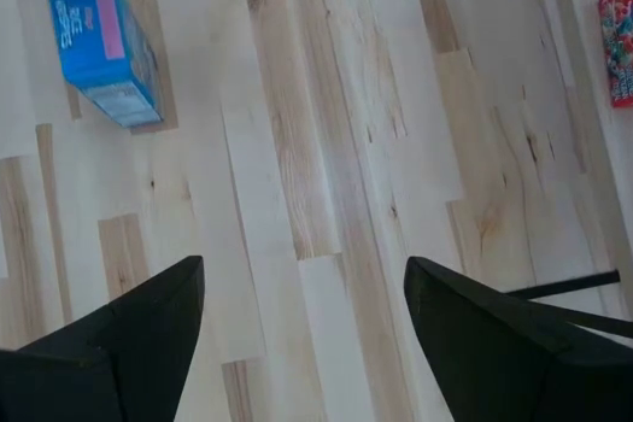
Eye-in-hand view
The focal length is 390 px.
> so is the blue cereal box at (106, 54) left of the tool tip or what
yes
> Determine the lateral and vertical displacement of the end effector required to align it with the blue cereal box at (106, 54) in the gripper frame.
You'd move 11.8cm left and 6.1cm up.
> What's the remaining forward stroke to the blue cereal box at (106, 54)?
The blue cereal box at (106, 54) is 17.8cm ahead.
